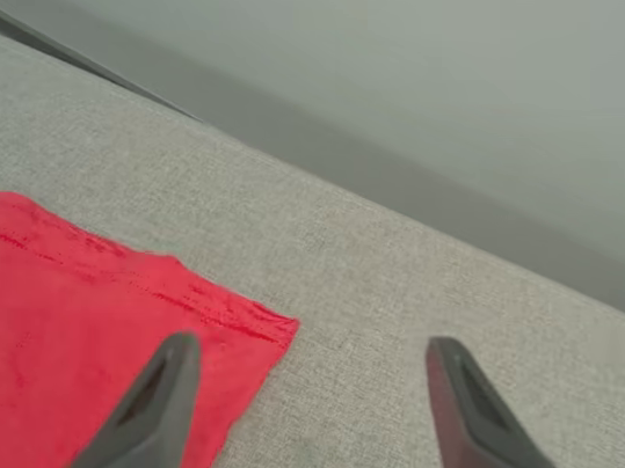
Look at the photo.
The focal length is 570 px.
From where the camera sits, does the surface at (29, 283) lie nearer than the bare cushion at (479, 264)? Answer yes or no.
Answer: yes
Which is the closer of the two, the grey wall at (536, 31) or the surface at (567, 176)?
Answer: grey wall at (536, 31)
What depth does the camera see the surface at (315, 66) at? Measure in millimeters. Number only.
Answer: 483
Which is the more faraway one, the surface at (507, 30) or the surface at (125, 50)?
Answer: surface at (125, 50)
